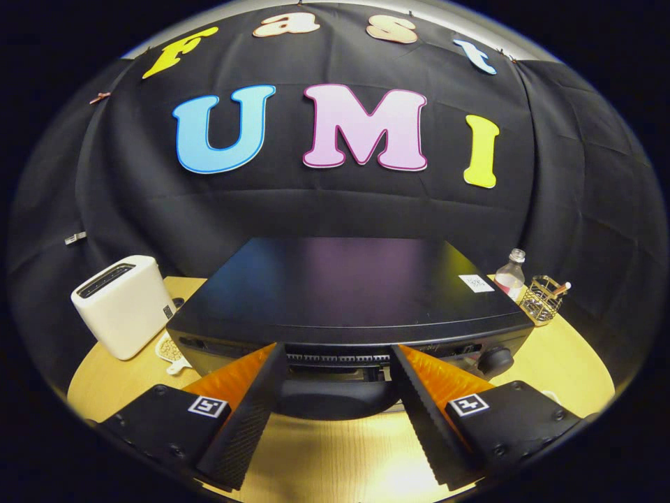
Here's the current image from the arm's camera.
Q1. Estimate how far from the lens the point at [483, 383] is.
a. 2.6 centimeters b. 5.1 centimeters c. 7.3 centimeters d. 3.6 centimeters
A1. c. 7.3 centimeters

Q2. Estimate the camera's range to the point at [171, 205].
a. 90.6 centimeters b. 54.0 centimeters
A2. b. 54.0 centimeters

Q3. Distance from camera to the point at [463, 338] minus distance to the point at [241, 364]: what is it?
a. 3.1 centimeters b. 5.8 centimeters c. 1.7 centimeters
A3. a. 3.1 centimeters

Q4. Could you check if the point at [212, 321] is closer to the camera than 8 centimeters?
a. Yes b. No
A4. b. No

